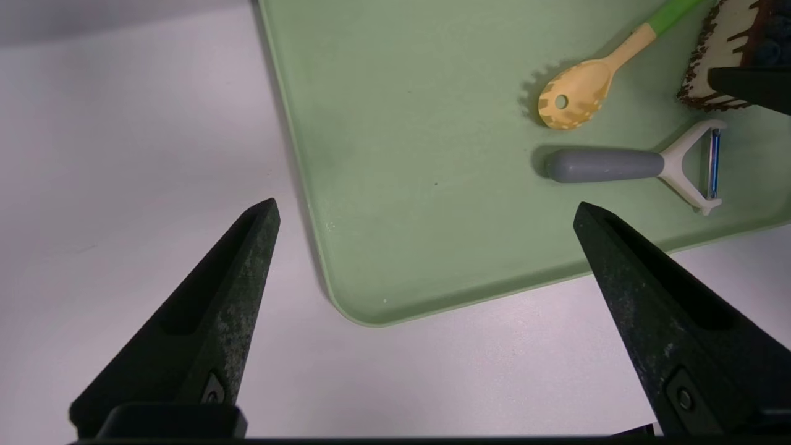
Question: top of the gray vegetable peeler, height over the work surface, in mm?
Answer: 22 mm

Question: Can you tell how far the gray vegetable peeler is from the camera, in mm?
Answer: 268 mm

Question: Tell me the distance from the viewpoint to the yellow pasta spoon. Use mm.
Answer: 278 mm

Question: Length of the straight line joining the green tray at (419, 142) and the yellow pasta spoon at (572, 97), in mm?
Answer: 113 mm

